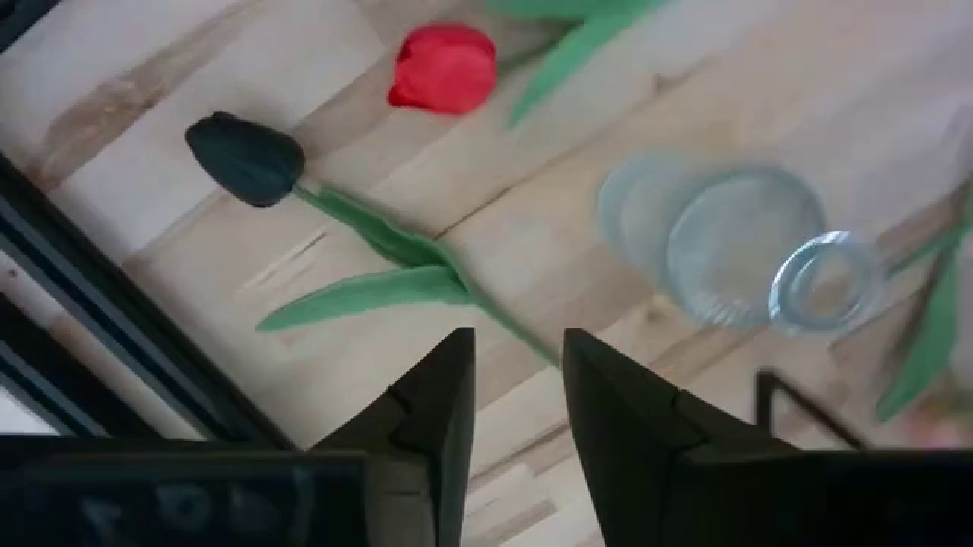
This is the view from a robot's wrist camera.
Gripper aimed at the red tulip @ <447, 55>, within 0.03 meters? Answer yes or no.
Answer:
No
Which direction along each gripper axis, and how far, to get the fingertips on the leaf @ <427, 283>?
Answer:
Left: 0.04 meters, down: 0.04 meters and forward: 0.13 meters
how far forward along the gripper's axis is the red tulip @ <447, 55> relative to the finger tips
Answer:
About 0.13 meters
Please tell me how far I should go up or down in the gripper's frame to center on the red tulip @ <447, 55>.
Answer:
Up: 0.07 meters
